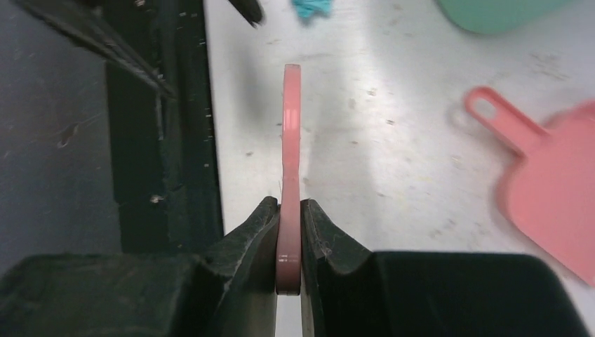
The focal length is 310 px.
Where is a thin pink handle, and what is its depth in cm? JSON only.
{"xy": [513, 126], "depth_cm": 26.9}
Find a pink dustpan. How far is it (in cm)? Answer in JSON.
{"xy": [546, 187], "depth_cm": 29.2}
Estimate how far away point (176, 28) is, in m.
0.363
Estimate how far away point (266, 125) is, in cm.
34.1
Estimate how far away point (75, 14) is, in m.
0.141
